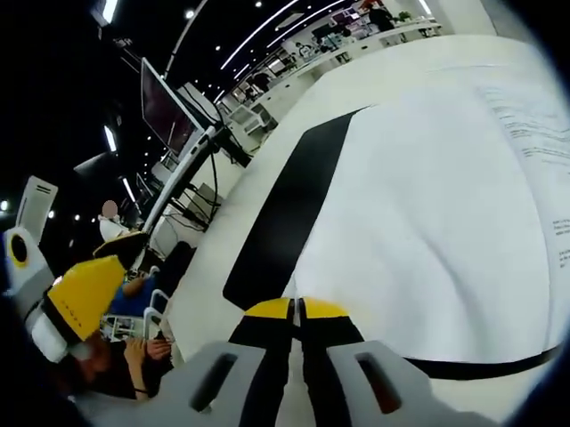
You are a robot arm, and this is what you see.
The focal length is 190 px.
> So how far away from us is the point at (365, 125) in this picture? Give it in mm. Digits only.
215
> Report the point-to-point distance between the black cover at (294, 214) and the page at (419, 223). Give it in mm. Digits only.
130
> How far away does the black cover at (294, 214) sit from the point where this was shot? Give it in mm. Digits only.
204
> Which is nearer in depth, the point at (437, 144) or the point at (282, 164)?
point at (437, 144)
